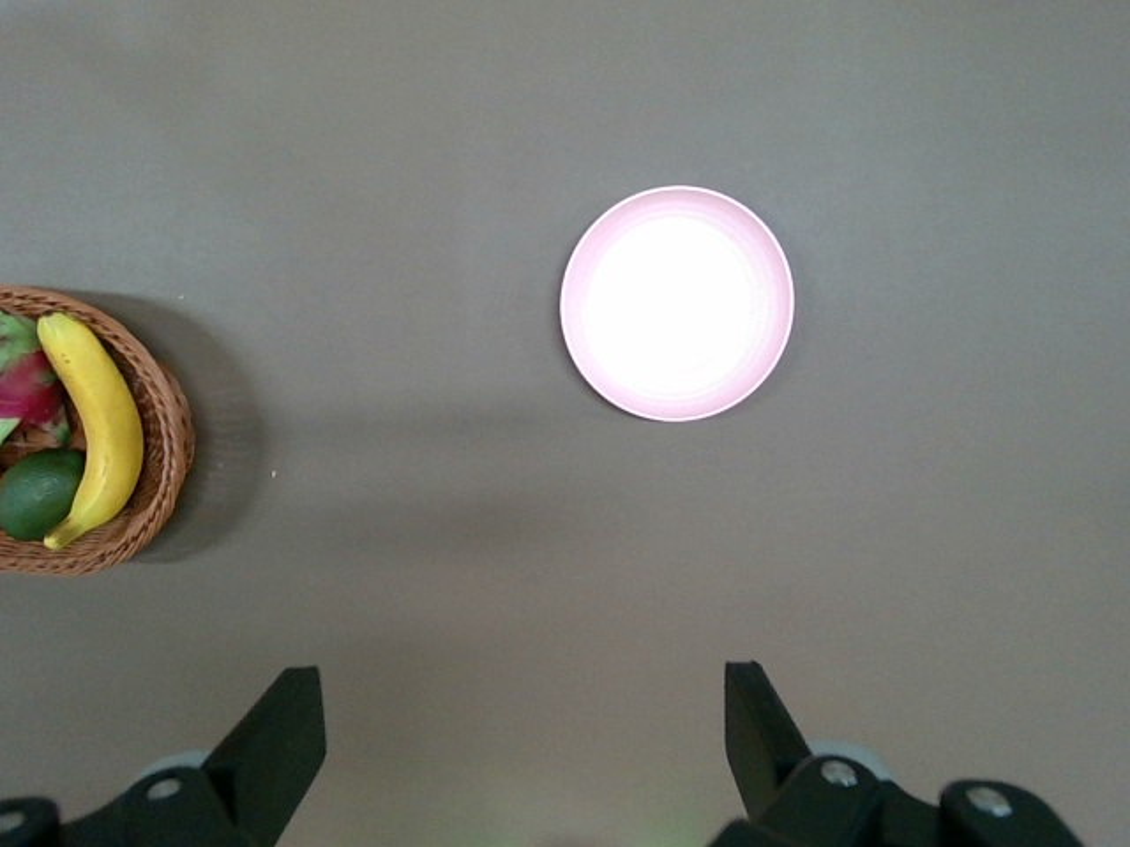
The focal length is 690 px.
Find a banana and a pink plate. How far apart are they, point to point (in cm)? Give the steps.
Banana: pixel (97, 424), depth ~ 56.3 cm
Pink plate: pixel (678, 304), depth ~ 59.2 cm
Difference across the image ~ 49.8 cm
Depth difference = 59.2 - 56.3 = 2.9 cm
Straight-line distance = sqrt(difference across the image**2 + depth difference**2) = sqrt(49.8**2 + 2.9**2) = 49.9 cm
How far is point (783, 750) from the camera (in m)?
0.11
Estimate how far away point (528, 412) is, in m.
0.62
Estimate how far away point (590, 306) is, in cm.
59.1
